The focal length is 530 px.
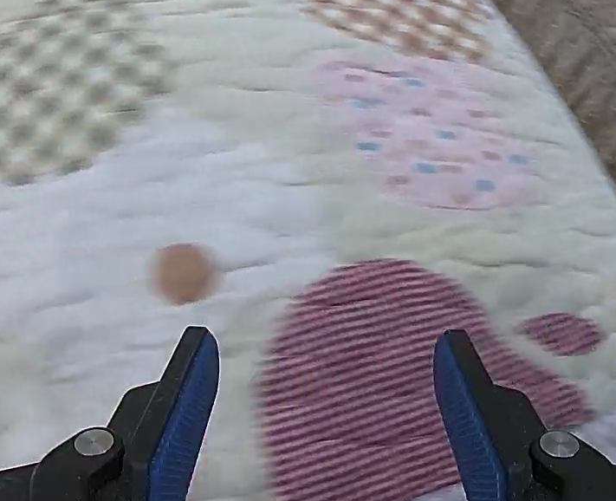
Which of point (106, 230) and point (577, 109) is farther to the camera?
point (577, 109)

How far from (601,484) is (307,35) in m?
0.224

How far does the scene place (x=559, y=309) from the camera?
195 millimetres

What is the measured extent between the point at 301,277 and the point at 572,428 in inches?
4.53

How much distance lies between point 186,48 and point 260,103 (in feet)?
0.150

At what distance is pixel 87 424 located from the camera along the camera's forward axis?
14.8 cm

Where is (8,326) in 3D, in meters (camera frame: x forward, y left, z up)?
(0.156, 0.099, -0.026)

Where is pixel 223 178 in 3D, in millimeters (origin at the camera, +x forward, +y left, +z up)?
(195, 31, 27)

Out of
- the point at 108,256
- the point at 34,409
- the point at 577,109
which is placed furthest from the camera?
the point at 577,109

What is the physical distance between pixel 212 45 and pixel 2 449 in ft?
0.604

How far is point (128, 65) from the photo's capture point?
0.212 metres

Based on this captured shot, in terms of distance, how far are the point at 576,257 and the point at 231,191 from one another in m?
0.146

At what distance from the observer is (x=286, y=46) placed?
232mm

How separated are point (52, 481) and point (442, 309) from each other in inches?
5.77

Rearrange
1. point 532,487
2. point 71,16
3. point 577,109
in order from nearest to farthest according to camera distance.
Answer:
point 532,487 → point 71,16 → point 577,109

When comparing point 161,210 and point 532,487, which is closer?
point 532,487

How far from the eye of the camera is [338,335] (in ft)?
0.575

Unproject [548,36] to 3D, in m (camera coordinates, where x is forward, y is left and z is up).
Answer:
(0.855, -0.443, 0.388)

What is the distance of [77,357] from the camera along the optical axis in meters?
0.157

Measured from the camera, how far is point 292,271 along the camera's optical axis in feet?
0.601

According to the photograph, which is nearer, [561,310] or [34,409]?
[34,409]

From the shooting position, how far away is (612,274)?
208mm

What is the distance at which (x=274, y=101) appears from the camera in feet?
0.709
